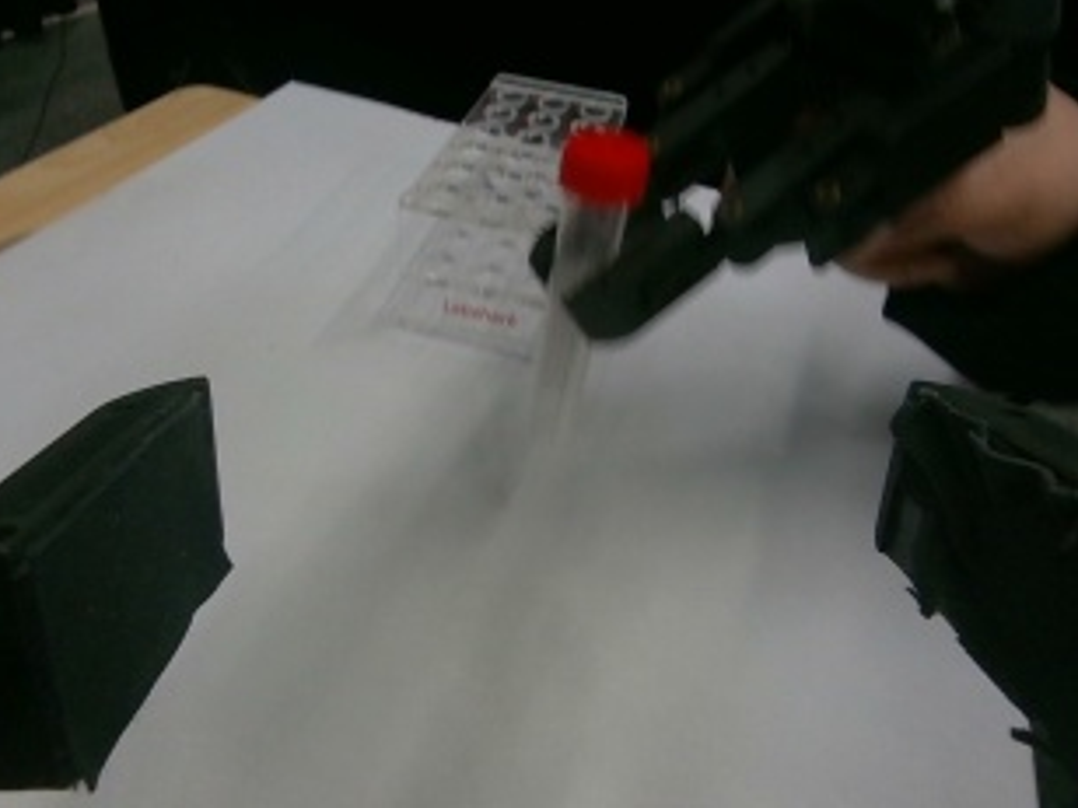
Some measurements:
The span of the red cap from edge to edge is 2.1 centimetres.
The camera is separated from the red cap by 18.0 centimetres.
